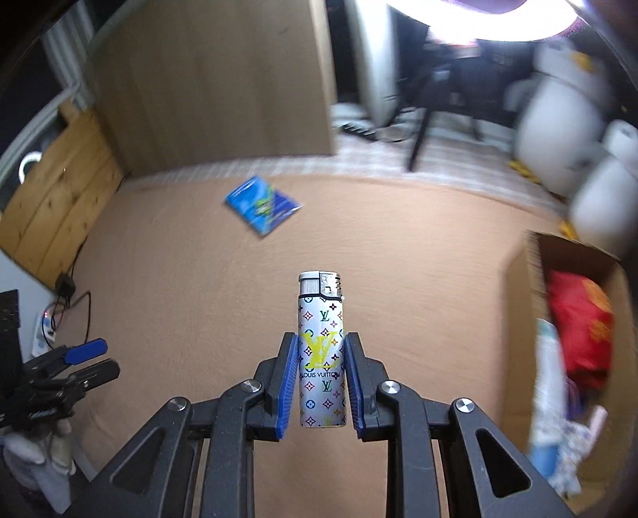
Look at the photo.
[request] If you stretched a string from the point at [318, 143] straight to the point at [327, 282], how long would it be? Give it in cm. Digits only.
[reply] 28.8
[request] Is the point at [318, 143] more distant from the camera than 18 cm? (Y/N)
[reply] Y
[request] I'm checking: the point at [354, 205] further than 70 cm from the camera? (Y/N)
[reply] N
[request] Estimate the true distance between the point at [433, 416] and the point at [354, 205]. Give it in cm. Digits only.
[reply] 25.2
